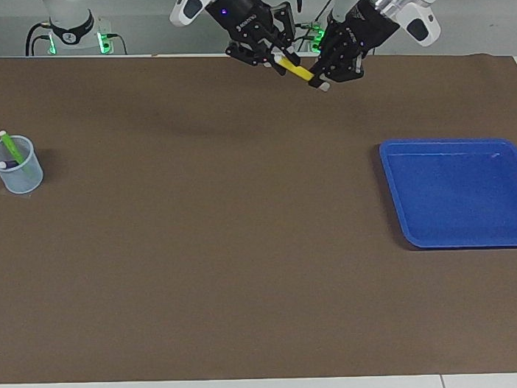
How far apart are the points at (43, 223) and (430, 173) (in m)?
0.859
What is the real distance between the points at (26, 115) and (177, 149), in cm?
38.8
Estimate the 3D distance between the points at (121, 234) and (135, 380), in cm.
27.8
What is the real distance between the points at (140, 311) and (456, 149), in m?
0.801
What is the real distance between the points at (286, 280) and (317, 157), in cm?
30.6
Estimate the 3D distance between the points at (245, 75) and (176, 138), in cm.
27.2
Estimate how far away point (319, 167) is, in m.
1.041
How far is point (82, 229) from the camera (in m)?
0.944
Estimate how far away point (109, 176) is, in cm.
101.8
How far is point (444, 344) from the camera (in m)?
0.819
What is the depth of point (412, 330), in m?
0.835
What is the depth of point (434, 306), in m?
0.858
